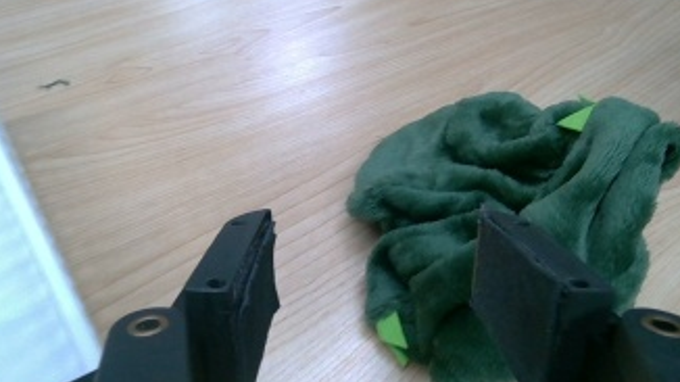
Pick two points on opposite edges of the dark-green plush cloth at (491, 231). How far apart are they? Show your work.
Actual size ≈ 13.8 cm
Edge pixels: (368, 307), (669, 123)
Size in the image = sqrt((669 - 368)^2 + (307 - 123)^2) = 353 px
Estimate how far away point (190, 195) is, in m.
0.259
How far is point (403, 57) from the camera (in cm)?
35.1
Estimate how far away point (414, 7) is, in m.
0.397
